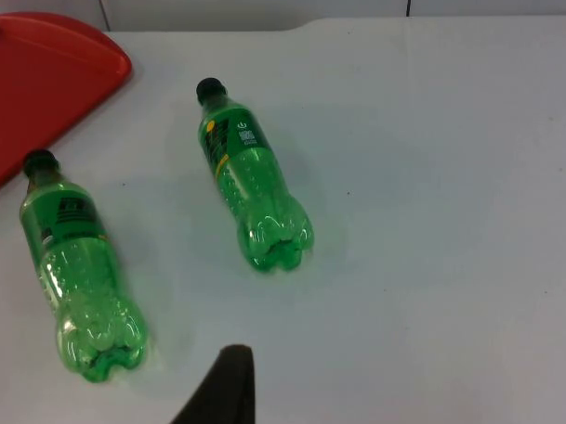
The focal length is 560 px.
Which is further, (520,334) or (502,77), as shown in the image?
(502,77)

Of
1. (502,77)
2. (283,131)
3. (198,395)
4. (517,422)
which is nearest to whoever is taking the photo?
(198,395)

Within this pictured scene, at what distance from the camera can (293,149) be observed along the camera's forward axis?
57.1 centimetres

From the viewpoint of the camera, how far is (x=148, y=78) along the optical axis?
0.67 meters

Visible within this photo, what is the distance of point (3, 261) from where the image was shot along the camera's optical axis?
1.627 ft

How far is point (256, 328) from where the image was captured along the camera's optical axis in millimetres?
435

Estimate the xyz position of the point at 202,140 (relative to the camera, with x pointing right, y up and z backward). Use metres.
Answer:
(-0.076, 0.067, -0.533)

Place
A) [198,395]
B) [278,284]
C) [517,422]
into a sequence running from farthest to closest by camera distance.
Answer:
1. [278,284]
2. [517,422]
3. [198,395]

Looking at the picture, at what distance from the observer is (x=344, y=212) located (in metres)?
0.51

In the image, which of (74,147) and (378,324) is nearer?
(378,324)

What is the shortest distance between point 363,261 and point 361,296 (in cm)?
3.6

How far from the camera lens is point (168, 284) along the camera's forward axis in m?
0.47

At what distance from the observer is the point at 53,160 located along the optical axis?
0.52 meters

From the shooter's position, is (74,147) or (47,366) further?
(74,147)

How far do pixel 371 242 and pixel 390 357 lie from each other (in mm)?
108

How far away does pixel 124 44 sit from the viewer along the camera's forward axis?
72.0 cm

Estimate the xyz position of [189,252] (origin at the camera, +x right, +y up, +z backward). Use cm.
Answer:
(-8.1, -3.6, -49.0)

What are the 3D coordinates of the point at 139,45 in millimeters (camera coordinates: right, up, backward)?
(-178, 207, -714)

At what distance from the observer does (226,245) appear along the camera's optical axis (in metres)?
0.49

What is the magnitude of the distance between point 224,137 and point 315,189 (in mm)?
98

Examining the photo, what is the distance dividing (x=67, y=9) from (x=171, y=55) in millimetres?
177

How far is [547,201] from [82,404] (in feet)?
1.37

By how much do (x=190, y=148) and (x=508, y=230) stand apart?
31.3 centimetres
